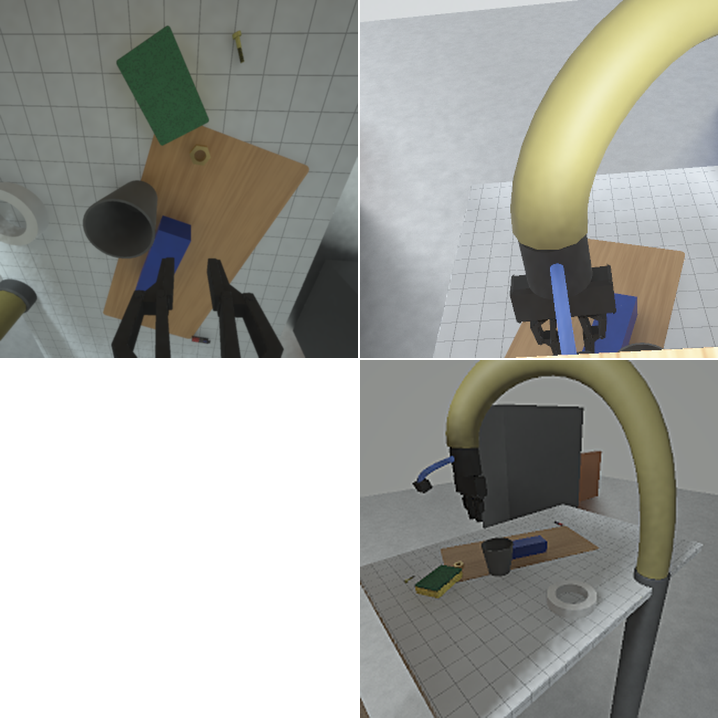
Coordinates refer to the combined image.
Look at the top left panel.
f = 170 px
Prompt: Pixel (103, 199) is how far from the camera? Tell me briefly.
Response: About 18.1 centimetres.

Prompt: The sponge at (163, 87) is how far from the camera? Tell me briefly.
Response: About 18.7 centimetres.

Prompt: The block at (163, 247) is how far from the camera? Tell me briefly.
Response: About 25.9 centimetres.

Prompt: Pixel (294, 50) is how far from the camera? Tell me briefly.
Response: About 19.1 centimetres.

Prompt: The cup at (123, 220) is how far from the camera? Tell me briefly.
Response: About 25.7 centimetres.

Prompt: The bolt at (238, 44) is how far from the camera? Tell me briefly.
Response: About 18.7 centimetres.

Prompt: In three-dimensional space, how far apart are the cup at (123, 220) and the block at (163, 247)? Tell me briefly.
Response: It's about 7.4 centimetres.

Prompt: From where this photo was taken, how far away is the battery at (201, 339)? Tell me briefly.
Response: The camera is 39.9 centimetres from the battery at (201, 339).

